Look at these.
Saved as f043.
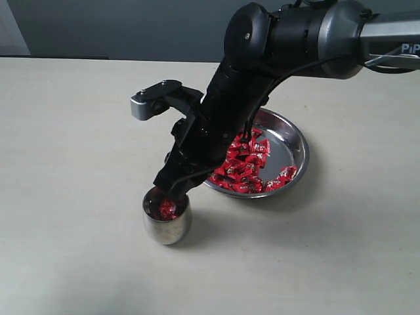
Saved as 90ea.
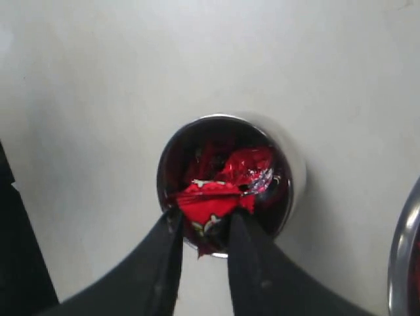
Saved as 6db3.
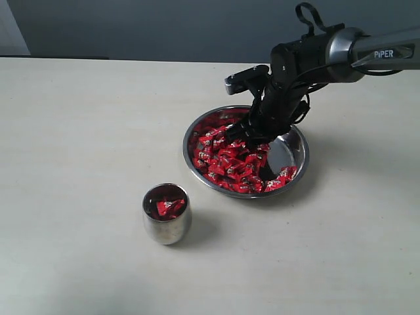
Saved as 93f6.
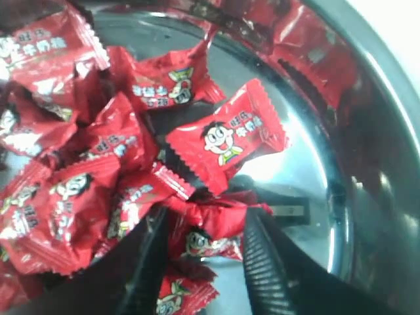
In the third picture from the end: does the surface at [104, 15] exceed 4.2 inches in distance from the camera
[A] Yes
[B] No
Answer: [A]
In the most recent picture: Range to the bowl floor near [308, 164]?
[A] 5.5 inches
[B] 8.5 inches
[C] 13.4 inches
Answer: [A]
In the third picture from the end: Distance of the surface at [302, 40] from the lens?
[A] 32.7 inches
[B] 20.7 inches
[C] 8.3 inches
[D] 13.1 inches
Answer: [C]
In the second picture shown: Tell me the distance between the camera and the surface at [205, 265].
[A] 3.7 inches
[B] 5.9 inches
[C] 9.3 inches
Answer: [C]
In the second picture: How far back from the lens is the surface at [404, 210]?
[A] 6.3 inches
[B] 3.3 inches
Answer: [A]
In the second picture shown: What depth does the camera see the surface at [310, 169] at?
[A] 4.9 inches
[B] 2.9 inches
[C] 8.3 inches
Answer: [C]
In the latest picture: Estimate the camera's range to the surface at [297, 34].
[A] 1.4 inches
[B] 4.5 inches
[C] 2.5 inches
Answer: [B]
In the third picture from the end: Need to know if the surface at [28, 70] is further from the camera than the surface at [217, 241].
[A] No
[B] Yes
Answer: [B]
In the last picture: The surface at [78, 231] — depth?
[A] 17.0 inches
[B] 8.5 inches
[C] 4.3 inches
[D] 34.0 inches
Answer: [C]
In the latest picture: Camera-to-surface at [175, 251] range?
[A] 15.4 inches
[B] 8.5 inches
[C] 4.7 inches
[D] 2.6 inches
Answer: [C]
